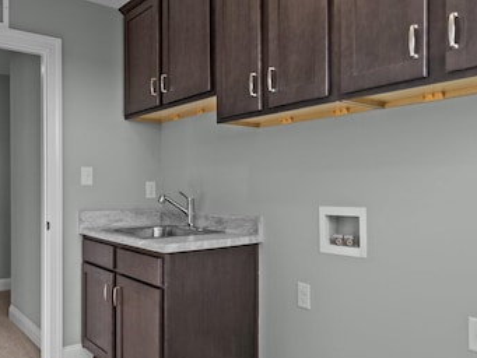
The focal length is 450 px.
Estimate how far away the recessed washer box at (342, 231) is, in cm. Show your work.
Endpoints: (342, 206), (342, 255)
Physical size ≈ 22.5 cm
Size in the image = 255 - 206 = 49 px
Distance = focal length × physical size / size in the image = 450 × 22.5 / 49 = 206.6 cm
